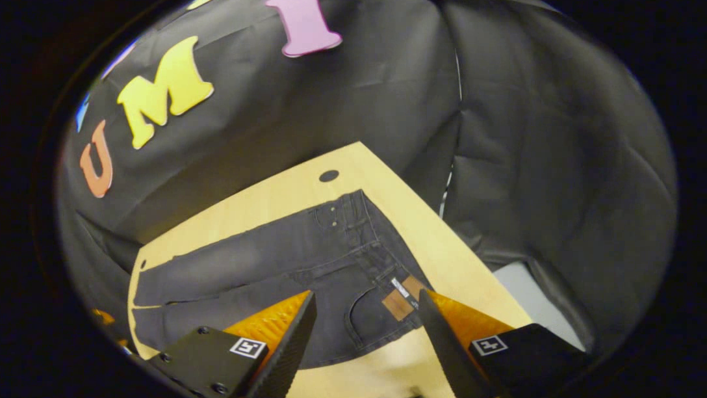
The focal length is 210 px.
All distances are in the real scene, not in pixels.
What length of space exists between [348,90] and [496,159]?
609 millimetres

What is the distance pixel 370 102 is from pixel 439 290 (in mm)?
612

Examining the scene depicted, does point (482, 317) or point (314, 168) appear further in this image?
point (314, 168)

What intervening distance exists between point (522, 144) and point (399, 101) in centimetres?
47.2

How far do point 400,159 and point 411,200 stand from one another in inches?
16.58

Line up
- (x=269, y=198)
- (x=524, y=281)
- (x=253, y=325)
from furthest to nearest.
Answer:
(x=524, y=281) → (x=269, y=198) → (x=253, y=325)

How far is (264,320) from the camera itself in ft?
0.295

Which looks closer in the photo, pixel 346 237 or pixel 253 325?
pixel 253 325

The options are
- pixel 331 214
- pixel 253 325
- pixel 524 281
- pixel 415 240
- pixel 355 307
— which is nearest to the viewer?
pixel 253 325

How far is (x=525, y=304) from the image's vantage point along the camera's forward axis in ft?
2.209

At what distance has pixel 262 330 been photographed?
7.8 centimetres

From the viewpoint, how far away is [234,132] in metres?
0.471

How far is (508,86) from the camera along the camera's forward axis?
433 mm

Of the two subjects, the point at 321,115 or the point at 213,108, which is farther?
the point at 321,115

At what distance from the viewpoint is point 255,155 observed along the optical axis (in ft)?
1.807

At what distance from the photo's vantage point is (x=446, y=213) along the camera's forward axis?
1008 mm

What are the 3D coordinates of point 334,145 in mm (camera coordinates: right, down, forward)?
(-61, -198, 652)

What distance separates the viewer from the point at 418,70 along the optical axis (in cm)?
55.6

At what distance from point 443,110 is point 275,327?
2.767 feet

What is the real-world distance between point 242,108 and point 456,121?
75.9 cm

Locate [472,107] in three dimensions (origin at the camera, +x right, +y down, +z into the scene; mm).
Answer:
(438, -400, 619)

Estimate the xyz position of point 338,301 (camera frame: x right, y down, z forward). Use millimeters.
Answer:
(-22, 157, 251)

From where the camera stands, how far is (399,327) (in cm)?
20.4
